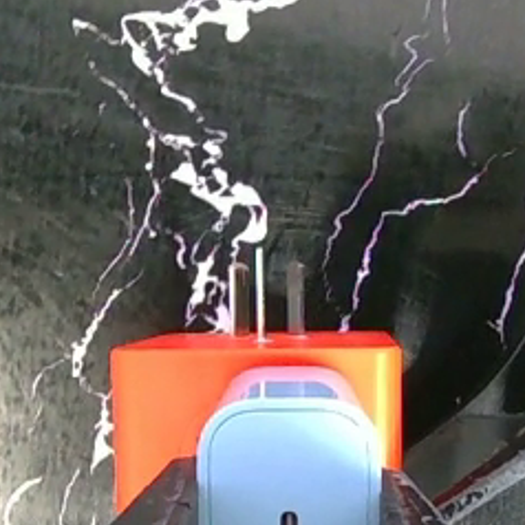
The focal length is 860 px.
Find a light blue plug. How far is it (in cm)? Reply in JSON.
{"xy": [290, 448], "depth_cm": 12.6}
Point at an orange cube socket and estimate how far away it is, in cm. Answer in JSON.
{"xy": [173, 380], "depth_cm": 17.3}
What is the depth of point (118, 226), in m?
0.241
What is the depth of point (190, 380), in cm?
17.3
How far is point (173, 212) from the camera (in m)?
0.244
